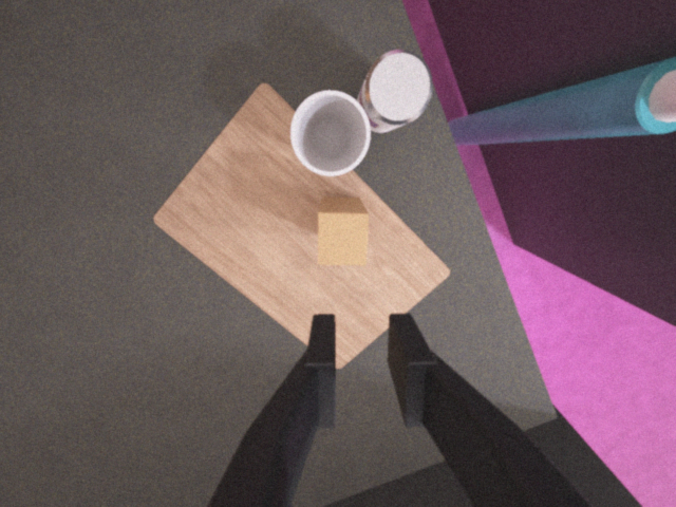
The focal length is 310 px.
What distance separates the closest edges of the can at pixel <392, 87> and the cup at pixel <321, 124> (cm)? Approx. 0.5 cm.
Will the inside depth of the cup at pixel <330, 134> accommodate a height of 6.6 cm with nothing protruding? Yes.
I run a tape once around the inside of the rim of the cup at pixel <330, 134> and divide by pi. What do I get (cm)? Approx. 7.4 cm.
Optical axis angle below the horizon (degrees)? Approx. 72 deg.
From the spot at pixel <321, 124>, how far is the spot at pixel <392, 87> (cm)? Approx. 13.6 cm.
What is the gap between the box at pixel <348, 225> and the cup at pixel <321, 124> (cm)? Approx. 3.8 cm.
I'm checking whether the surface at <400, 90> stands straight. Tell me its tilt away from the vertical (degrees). Approx. 90 deg.
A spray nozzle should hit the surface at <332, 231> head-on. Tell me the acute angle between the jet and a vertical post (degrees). Approx. 0 deg.
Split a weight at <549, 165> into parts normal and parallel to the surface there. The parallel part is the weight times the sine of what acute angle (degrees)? Approx. 90 deg.
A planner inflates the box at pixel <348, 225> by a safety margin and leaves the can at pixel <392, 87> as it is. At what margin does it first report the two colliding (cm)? Approx. 9.1 cm.
